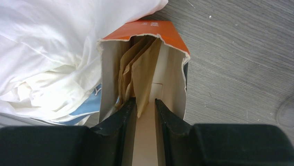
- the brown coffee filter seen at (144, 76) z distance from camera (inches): 6
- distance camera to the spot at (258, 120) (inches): 11
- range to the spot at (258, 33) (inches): 8
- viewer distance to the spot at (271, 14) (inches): 7
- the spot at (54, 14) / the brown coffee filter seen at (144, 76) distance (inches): 5
